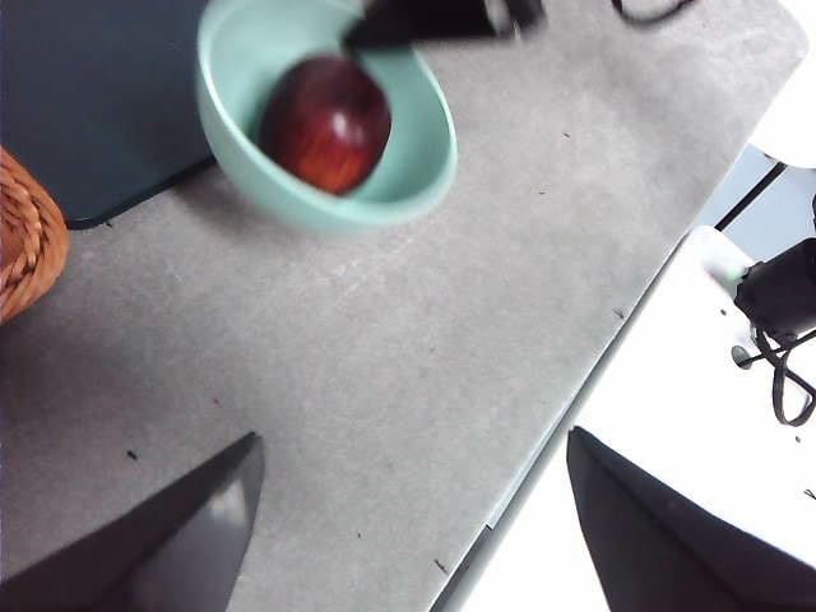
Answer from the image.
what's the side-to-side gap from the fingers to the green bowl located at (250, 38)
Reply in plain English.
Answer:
For the green bowl located at (250, 38): 83 millimeters to the left.
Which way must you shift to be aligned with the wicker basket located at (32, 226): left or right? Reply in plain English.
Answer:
The answer is left.
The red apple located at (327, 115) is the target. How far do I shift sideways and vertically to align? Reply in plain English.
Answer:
Jog 43 millimeters to the left and 60 millimeters up.
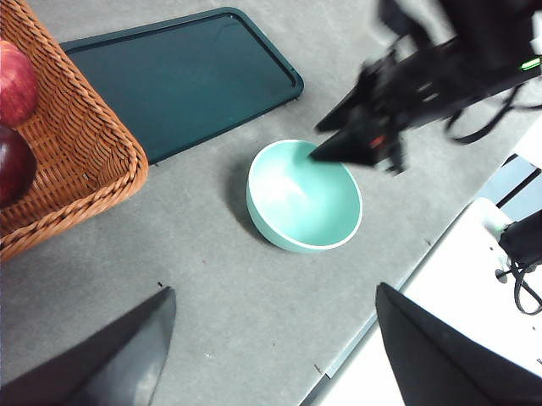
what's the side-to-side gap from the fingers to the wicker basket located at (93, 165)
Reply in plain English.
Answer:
For the wicker basket located at (93, 165): 161 millimeters to the left.
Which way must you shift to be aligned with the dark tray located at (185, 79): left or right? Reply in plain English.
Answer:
The answer is left.
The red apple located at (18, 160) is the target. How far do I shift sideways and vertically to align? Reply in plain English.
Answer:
Jog 187 millimeters to the left and 3 millimeters up.
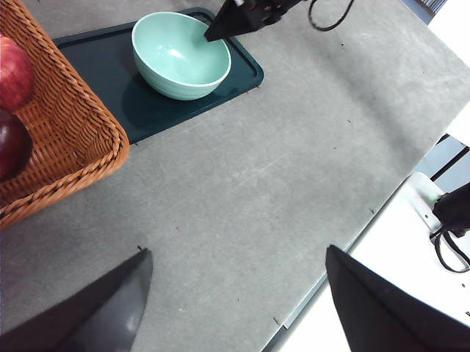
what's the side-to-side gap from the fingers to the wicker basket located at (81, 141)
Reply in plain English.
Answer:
For the wicker basket located at (81, 141): 161 millimeters to the left.
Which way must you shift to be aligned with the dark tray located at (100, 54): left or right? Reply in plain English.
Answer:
The answer is left.
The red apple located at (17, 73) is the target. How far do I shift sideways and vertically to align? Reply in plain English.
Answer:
Jog 200 millimeters to the left and 53 millimeters up.
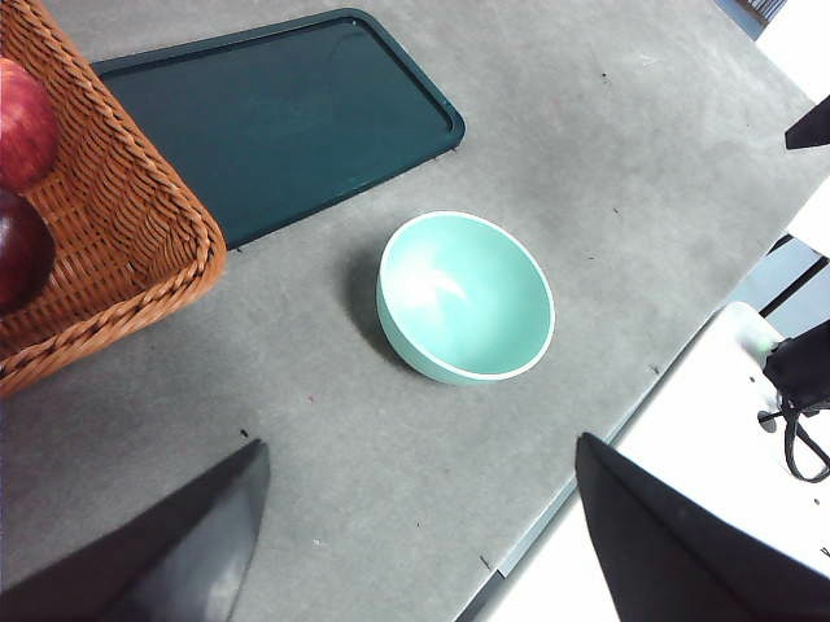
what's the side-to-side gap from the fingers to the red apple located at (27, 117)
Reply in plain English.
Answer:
For the red apple located at (27, 117): 200 millimeters to the left.
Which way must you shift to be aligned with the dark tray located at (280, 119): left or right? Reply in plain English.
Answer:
The answer is left.
